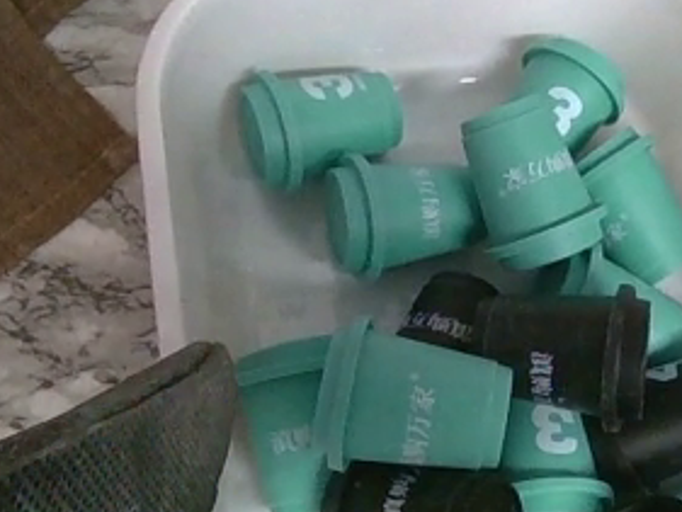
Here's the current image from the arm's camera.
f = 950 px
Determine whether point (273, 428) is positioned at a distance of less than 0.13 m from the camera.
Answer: no
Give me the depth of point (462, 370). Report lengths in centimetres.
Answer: 21.6 cm
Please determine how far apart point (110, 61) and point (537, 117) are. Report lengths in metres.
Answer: 0.143 m
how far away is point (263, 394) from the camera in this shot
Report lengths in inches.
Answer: 9.6 in
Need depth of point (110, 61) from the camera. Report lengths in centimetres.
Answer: 31.6 cm
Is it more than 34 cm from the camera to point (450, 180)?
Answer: no
